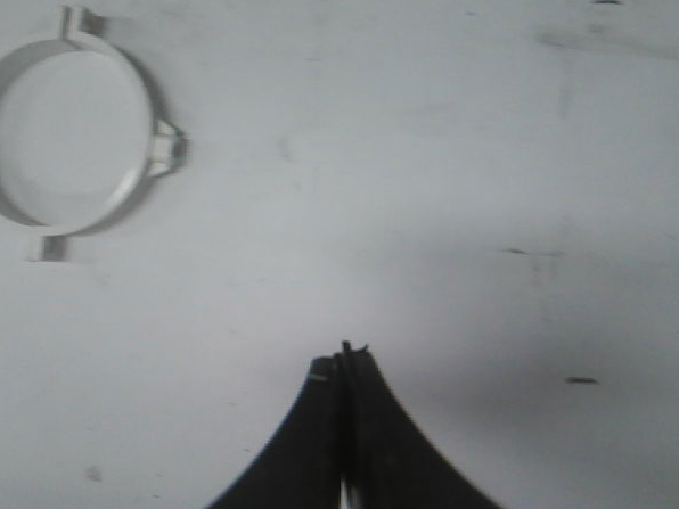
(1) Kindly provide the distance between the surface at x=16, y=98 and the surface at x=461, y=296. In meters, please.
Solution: I'd say 0.298 meters.
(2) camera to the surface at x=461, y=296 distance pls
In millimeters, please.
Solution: Roughly 322 millimeters from the viewpoint.
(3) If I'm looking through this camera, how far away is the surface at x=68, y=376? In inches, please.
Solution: It's roughly 13.6 inches from the lens.
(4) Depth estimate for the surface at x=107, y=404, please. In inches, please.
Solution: 13.5 inches, roughly.
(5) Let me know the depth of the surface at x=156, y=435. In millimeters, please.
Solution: The surface at x=156, y=435 sits about 339 millimeters away.
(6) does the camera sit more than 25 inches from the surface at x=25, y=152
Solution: Nope
